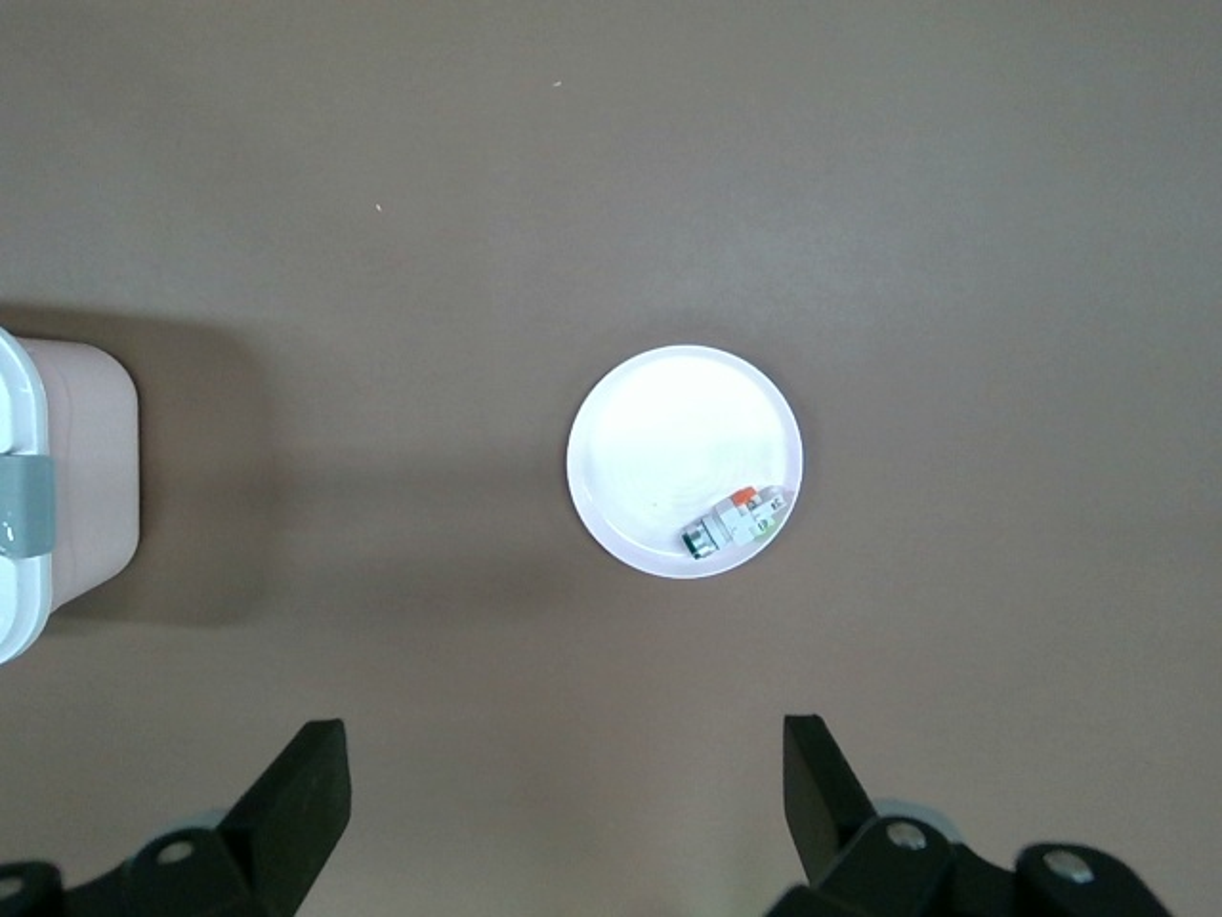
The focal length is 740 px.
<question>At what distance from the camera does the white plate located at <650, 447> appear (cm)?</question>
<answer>~59.2 centimeters.</answer>
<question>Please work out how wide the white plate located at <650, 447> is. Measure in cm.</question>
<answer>~18.6 centimeters.</answer>
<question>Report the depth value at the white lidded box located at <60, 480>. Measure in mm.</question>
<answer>~496 millimeters.</answer>
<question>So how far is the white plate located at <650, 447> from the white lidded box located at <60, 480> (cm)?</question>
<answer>~41.6 centimeters.</answer>
